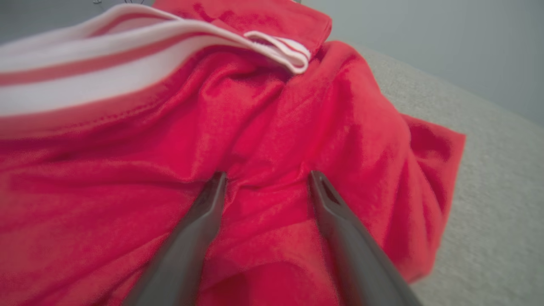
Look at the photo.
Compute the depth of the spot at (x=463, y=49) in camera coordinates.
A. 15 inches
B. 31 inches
A
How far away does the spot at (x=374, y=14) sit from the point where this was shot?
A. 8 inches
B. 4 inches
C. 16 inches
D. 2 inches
C
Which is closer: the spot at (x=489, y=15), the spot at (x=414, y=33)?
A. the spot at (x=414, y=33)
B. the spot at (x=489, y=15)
B
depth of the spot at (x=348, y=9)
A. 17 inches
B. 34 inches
A
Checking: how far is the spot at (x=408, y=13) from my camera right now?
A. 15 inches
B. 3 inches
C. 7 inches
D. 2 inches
A
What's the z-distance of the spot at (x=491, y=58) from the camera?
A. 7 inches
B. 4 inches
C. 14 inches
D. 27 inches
C
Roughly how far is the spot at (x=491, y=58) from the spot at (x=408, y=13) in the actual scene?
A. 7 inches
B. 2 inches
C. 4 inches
A
